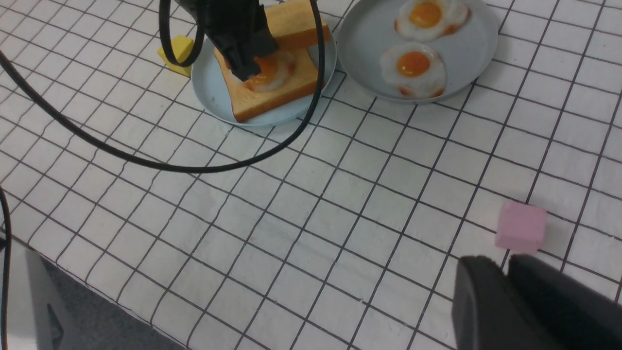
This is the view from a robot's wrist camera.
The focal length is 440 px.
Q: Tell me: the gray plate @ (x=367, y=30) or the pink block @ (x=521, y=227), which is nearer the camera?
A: The pink block.
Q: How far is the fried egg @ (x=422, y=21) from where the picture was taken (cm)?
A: 54.8 cm.
